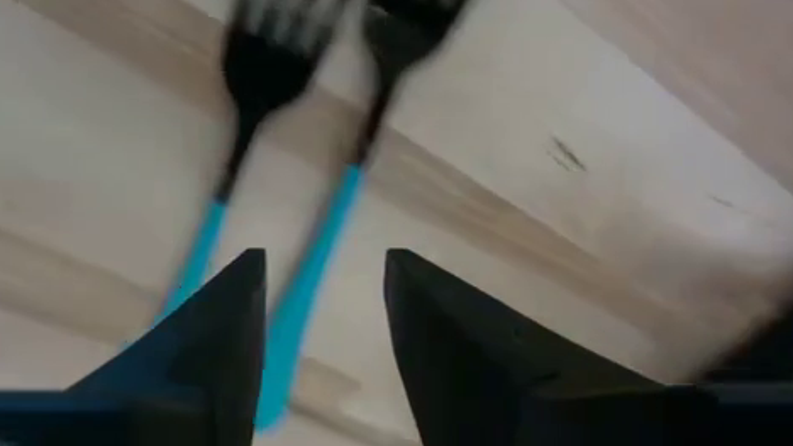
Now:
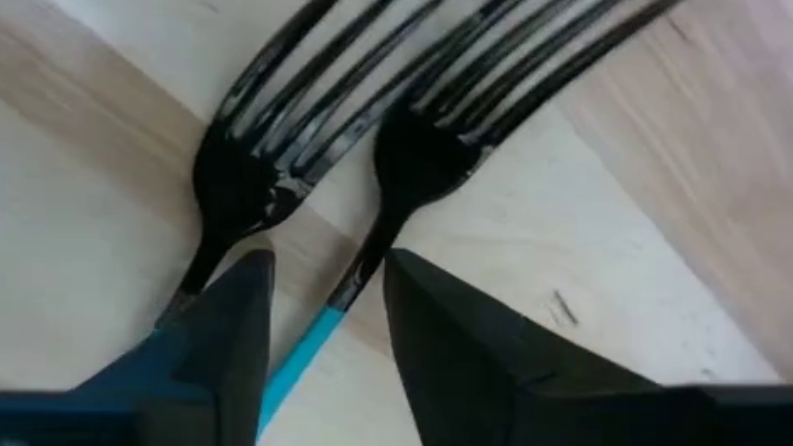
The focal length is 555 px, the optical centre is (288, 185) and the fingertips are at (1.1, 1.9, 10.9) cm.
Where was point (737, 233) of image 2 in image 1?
[707, 47]
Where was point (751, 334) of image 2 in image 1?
[747, 150]
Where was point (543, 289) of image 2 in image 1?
[542, 137]
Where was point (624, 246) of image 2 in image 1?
[605, 82]
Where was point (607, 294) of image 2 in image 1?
[603, 133]
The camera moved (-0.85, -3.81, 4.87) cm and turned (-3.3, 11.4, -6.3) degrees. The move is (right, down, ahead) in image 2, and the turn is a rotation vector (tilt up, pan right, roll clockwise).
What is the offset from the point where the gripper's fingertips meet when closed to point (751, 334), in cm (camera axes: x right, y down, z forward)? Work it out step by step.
Match in image 1: (747, 150)
Lens distortion: small
Corrected for the turn = (747, 150) rotated by (3.3, -11.4, 6.3) degrees = (589, 163)
Shift in y = 163 - 334 = -171 px
Pixels from centre = 163 - 185 = -22 px
Depth = (focal length * move down - pixels from centre * move ahead) / shift = (555 * (-3.81) - (-22) * 4.87) / (-171) = (-2114.55 - (-107.14)) / (-171) = -2007.41 / (-171) = 11.7 cm
Right of the camera ≈ 9.9 cm
Down from the camera ≈ 3.2 cm
From the fingertips = (right, down, depth) - fingertips = (9.9, 3.2, 11.7) - (1.1, 1.9, 10.9) = (8.8, 1.3, 0.8) cm
Would closing now pinch that exact spot? no
